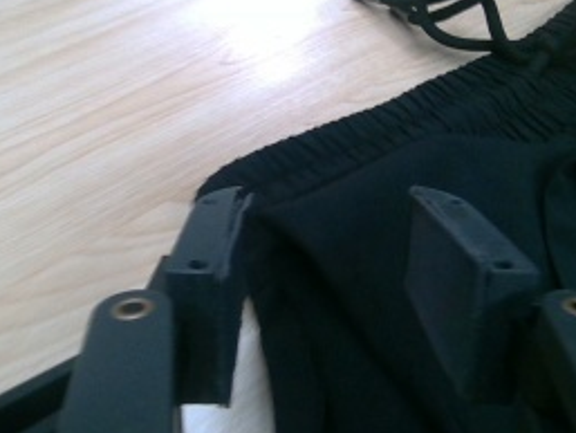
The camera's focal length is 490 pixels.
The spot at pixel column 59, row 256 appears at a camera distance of 164 millimeters.
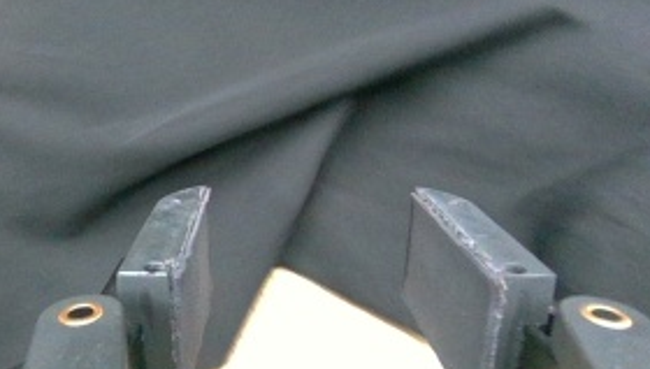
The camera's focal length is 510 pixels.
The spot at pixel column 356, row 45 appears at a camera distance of 201 millimeters.
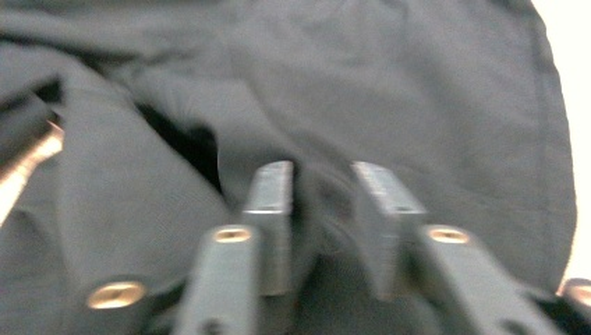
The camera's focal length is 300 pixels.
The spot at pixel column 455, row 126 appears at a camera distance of 195 millimeters.
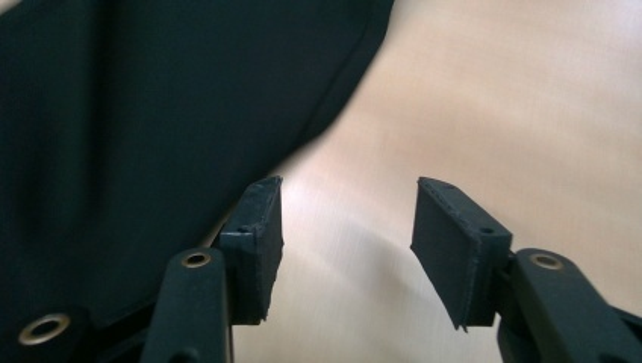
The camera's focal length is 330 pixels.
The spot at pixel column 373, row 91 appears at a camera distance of 188 millimeters.
